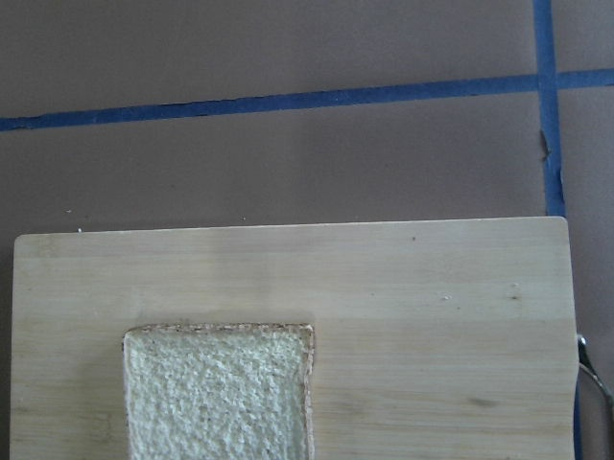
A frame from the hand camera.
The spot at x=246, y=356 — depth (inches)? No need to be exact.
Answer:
around 10 inches
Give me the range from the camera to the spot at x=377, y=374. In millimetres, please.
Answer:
around 249 millimetres
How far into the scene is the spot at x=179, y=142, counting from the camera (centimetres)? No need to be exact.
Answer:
around 29 centimetres
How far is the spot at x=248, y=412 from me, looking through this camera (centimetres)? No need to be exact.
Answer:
around 25 centimetres
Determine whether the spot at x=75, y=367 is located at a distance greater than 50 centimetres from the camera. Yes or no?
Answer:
no
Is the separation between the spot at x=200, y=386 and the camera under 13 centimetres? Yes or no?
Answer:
no
